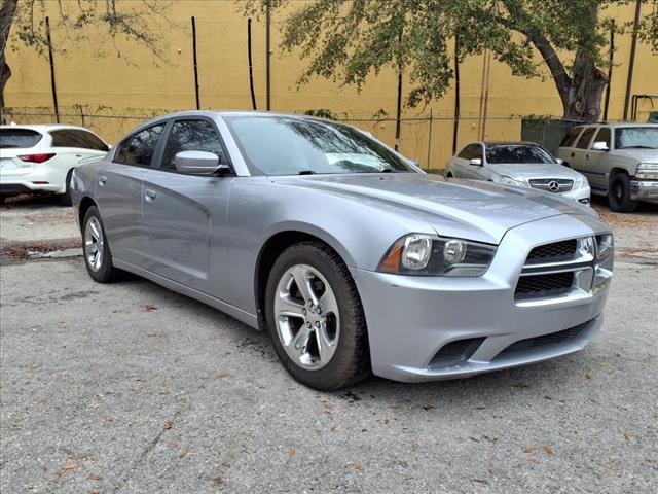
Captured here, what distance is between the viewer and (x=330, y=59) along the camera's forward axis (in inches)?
609

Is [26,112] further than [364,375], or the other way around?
[26,112]

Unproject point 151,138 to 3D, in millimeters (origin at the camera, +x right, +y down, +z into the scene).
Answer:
(-1515, -927, 4910)

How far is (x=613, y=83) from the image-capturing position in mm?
21906

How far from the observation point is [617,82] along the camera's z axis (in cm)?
2189

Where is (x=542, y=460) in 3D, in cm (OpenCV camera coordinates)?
(95, 95, 255)

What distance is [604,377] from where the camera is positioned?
11.3 feet

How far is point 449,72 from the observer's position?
1420 centimetres

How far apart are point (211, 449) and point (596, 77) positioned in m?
15.3

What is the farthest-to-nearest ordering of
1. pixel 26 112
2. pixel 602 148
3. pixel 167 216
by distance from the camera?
pixel 26 112 > pixel 602 148 > pixel 167 216

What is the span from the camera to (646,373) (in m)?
3.51

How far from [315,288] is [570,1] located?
1138cm

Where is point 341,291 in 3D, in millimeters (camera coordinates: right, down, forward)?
(66, 228, 2936)

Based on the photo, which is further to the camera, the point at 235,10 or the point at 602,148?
the point at 235,10

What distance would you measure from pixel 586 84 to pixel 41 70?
1825cm

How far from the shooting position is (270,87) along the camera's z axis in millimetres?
21047

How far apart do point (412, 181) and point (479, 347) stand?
138 centimetres

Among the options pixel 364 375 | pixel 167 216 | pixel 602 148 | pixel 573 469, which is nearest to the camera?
pixel 573 469

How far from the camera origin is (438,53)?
11820 mm

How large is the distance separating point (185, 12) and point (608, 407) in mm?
20945

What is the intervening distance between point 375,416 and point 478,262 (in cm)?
95

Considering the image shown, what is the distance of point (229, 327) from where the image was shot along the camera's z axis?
4.34 meters

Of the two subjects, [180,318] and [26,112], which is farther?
[26,112]
